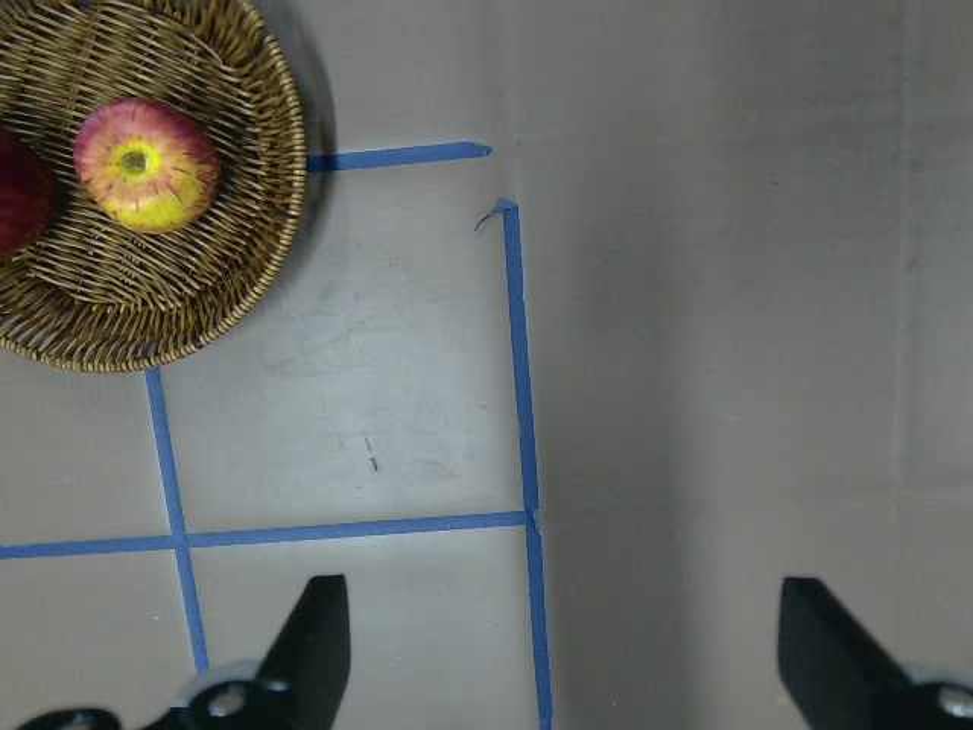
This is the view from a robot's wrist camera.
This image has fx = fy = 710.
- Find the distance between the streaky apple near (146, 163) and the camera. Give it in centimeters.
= 36.6
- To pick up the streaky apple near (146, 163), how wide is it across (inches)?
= 2.6
